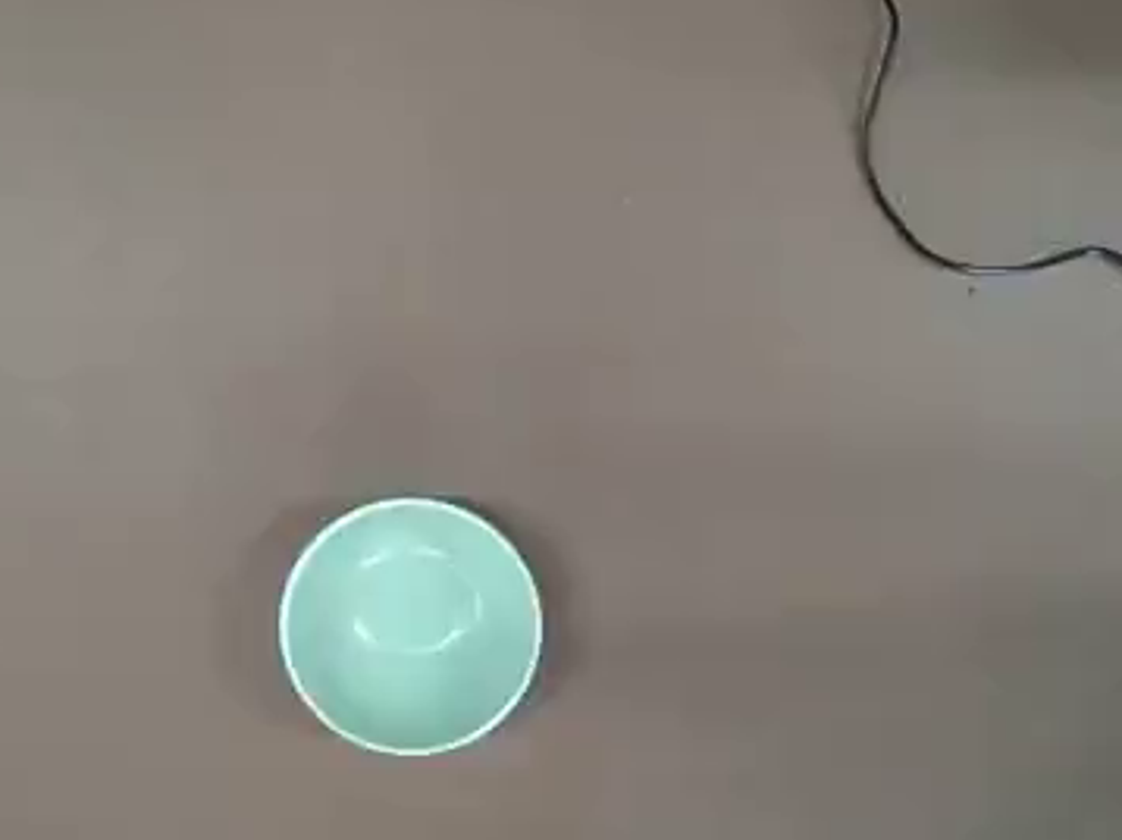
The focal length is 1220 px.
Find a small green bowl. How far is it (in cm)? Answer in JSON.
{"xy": [412, 603], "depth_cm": 60.1}
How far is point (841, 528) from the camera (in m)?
0.608
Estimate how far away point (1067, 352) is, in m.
0.596
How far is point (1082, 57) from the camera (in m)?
0.578
